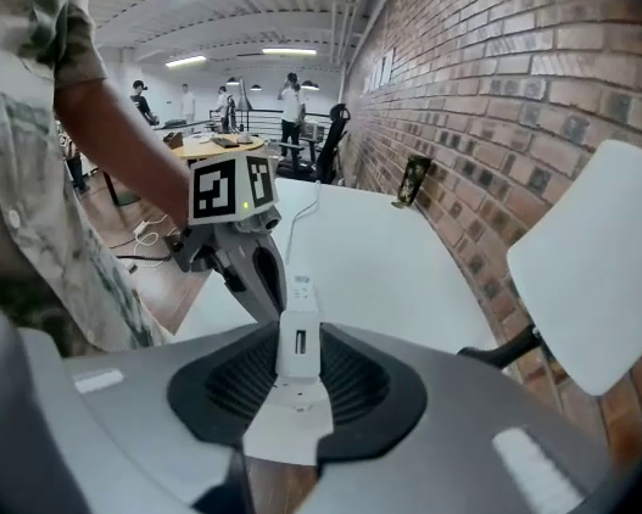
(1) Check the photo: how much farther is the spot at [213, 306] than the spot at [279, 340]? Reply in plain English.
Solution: It's 17.7cm deeper.
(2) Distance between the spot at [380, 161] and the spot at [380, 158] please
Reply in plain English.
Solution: approx 1.7cm
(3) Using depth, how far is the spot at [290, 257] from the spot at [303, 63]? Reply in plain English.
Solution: 532.6cm or so.
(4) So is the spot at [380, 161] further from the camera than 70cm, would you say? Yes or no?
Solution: Yes.
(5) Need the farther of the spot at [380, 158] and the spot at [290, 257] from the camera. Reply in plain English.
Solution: My answer is the spot at [380, 158].
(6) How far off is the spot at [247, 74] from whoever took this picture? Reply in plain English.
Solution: 311.8cm from the camera.
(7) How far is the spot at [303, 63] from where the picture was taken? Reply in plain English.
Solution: The camera is 303.7cm from the spot at [303, 63].
